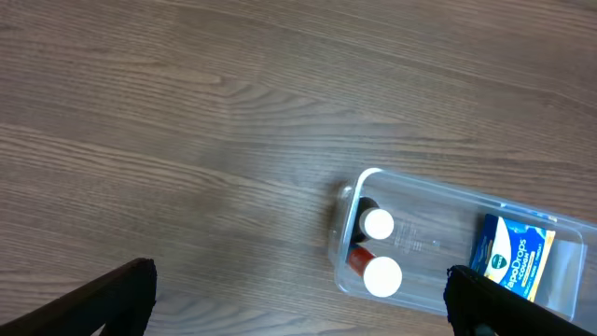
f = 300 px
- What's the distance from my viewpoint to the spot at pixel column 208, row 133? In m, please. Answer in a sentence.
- The z-distance from the camera to the spot at pixel column 208, row 133 is 0.390 m.
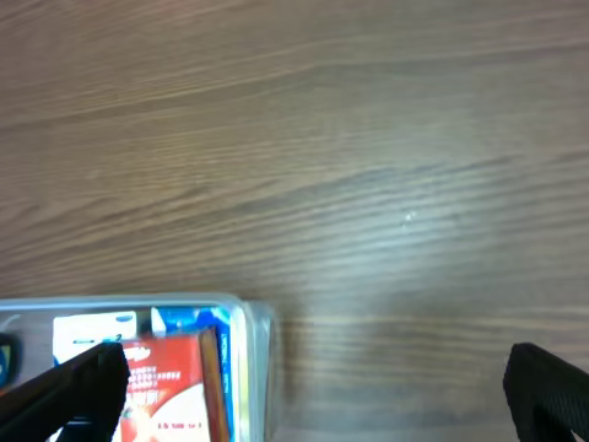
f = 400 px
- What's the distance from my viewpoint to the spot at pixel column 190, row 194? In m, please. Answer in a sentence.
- The z-distance from the camera to the spot at pixel column 190, row 194 is 0.376 m.
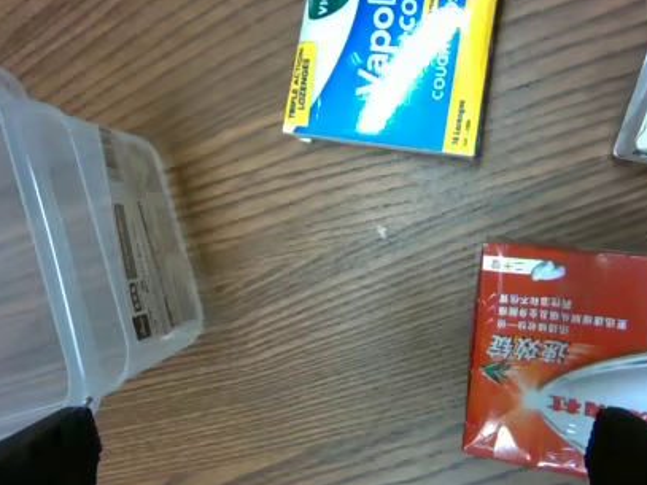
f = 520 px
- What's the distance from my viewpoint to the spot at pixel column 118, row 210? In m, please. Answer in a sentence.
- The z-distance from the camera to the spot at pixel column 118, row 210 is 0.211 m.
